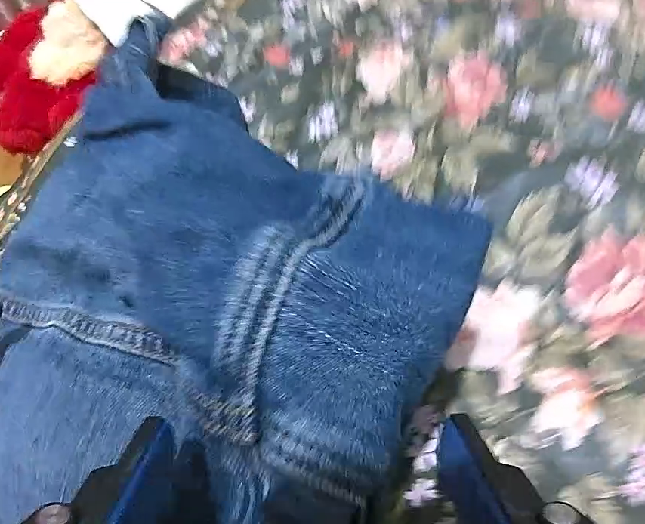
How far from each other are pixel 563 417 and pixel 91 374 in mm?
193

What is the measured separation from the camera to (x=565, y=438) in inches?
6.50

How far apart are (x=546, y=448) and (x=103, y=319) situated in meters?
0.188

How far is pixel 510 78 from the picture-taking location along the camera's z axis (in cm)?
26.7

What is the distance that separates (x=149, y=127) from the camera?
190 millimetres

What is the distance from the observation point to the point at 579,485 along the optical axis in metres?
0.150

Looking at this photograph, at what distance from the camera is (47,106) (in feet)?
1.489

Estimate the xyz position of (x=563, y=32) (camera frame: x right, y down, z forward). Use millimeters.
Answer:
(163, -157, 255)

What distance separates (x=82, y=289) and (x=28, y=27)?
53.4cm

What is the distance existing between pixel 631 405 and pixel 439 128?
7.84 inches

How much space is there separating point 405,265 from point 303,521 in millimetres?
84

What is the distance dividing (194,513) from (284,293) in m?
0.070

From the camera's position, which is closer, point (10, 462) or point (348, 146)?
point (10, 462)

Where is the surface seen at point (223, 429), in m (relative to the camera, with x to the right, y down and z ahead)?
(-0.028, 0.048, 0.125)

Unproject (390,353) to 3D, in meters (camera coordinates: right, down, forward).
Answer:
(0.020, 0.026, 0.132)

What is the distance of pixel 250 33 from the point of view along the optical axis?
1.197 ft

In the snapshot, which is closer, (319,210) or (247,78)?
(319,210)

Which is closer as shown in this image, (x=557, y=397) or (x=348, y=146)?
(x=557, y=397)

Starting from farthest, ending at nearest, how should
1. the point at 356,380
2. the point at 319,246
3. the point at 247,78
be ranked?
the point at 247,78
the point at 319,246
the point at 356,380

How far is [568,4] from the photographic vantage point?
28.3cm

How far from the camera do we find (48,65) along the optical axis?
1.480 ft

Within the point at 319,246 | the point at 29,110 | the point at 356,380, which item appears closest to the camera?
the point at 356,380

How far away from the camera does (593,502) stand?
5.68 inches
